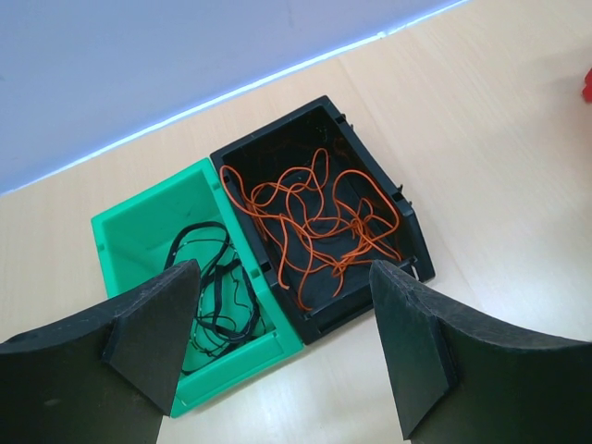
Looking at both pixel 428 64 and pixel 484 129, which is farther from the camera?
pixel 428 64

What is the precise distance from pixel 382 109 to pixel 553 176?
0.588 ft

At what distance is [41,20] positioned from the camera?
1.070ft

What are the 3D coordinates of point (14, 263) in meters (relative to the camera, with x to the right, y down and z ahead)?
(-0.334, 0.042, 0.420)

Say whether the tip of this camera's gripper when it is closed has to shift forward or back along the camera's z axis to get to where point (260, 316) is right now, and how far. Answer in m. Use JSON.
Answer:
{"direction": "forward", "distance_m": 0.149}

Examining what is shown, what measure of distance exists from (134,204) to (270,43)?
24.6cm

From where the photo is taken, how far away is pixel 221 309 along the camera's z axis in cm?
33.7

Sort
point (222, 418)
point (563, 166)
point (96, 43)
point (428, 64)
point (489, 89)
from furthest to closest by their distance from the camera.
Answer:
point (428, 64) > point (489, 89) > point (96, 43) > point (563, 166) > point (222, 418)

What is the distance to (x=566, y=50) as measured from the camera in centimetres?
38.3

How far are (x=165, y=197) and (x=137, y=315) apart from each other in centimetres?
25.3

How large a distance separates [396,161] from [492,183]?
9.3 cm

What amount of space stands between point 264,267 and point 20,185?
1.331ft

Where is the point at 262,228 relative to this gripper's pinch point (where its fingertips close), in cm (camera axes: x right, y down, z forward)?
(-3.0, -1.5, 20.6)

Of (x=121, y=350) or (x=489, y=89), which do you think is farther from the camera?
(x=489, y=89)

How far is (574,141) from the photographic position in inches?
13.40

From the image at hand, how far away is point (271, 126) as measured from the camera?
0.321 metres

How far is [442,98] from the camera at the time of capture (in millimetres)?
391

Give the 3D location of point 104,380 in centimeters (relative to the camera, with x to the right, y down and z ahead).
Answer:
(-4.2, 3.3, 7.7)

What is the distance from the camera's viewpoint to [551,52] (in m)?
0.386

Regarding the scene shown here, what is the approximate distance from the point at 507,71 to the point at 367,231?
0.245m

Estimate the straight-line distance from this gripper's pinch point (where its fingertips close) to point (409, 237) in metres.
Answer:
0.156

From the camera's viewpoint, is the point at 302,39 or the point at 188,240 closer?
the point at 188,240

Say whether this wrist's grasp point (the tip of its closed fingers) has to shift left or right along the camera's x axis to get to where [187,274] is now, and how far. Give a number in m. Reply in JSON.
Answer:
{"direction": "left", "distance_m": 0.035}

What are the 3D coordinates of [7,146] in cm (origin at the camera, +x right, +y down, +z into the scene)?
(-34.4, -9.5, 42.4)

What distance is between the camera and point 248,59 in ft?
1.405

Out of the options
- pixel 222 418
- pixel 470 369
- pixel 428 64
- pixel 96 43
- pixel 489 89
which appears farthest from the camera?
pixel 428 64

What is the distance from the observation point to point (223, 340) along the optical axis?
308 mm
